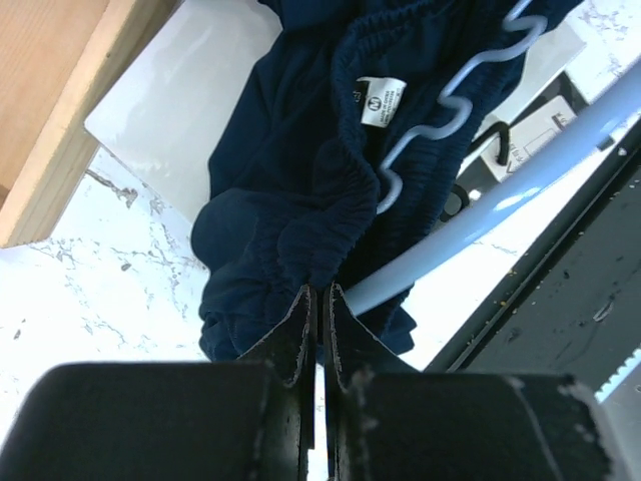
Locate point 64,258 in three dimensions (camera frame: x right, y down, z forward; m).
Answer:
(-0.239, 0.015, 0.355)

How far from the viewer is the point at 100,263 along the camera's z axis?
0.355 m

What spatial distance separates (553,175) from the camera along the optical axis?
0.371 feet

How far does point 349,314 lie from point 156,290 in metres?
0.299

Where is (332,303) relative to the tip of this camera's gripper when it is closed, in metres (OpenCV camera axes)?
(0.003, 0.000, -0.029)

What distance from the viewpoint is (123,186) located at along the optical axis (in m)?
0.344

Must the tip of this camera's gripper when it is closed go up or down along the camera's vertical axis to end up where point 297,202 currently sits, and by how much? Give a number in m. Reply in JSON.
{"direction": "up", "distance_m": 0.037}

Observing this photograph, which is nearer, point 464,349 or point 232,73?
point 232,73

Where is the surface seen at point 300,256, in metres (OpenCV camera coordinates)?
(-0.010, 0.006, 0.159)

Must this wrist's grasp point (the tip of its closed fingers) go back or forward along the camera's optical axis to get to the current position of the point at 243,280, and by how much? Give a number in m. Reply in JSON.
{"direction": "forward", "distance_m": 0.044}

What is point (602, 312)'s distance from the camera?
0.356 m

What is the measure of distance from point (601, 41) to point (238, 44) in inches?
11.58

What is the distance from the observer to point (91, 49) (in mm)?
276

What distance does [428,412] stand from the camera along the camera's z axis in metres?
0.032

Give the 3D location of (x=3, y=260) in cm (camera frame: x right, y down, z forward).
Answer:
(-29.5, 1.6, 35.5)

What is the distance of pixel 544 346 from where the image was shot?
0.364 m

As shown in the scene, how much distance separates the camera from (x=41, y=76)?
1.062 feet

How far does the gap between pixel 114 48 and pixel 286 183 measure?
0.522ft

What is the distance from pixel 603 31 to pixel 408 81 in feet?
0.659

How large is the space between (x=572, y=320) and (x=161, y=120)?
0.392 m

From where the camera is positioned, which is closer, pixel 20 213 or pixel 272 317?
pixel 272 317

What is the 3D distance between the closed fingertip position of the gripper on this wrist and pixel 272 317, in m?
0.043

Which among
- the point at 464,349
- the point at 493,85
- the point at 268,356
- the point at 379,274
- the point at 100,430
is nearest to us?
the point at 100,430

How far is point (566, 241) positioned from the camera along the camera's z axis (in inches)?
13.93

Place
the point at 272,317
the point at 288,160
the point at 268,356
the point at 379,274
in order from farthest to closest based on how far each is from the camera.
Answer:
the point at 288,160 > the point at 272,317 > the point at 379,274 > the point at 268,356

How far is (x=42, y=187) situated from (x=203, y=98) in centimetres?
14.4

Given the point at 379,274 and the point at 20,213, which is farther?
the point at 20,213
